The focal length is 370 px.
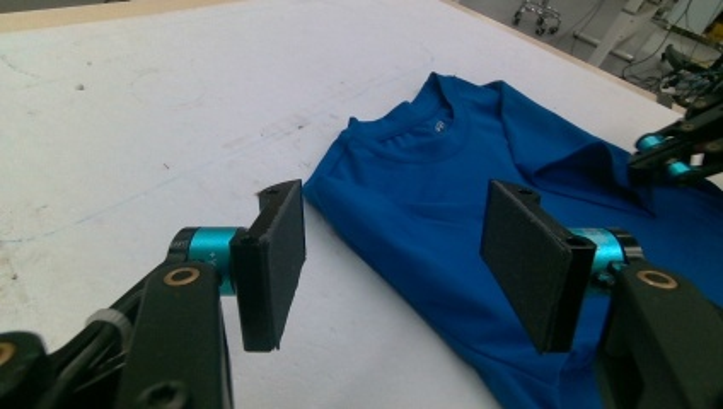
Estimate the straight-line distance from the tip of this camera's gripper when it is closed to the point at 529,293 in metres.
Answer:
0.043

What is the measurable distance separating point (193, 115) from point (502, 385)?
246mm

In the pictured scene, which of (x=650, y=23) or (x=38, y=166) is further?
(x=650, y=23)

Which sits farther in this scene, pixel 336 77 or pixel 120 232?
pixel 336 77

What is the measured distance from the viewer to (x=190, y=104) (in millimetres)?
263

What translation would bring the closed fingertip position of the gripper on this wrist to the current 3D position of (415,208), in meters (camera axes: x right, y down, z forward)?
(0.024, 0.001, 0.122)

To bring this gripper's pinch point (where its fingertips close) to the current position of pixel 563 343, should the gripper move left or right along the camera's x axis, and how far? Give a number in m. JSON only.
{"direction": "right", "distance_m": 0.033}

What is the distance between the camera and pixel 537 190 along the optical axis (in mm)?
278

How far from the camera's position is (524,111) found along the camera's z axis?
0.339 meters

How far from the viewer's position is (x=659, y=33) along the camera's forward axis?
9.227 feet

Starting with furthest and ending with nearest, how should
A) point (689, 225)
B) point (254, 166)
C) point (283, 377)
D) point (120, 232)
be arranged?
point (689, 225)
point (254, 166)
point (120, 232)
point (283, 377)

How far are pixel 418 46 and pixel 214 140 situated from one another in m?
0.283

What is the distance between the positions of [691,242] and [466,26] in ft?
1.269

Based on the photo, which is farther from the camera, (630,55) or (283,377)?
(630,55)

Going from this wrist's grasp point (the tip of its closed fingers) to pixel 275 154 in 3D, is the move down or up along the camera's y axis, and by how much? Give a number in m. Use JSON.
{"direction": "up", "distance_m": 0.035}

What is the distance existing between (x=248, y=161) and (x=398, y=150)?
0.344 ft

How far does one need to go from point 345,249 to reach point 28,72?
25.1 centimetres

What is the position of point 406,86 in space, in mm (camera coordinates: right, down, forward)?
(43, -113, 353)

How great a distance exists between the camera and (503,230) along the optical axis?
0.099 meters

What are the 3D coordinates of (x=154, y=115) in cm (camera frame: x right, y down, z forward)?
(-13.9, -6.0, 24.7)

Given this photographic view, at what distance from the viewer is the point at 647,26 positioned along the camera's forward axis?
2.850m

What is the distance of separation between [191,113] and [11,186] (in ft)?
0.351

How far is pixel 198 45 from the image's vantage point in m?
0.324

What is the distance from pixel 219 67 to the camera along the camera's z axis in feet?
1.003

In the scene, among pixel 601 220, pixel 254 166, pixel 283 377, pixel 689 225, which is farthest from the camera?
pixel 689 225

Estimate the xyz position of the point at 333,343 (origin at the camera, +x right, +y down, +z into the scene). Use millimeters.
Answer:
(-13, 62, 166)

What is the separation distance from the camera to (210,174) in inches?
8.70
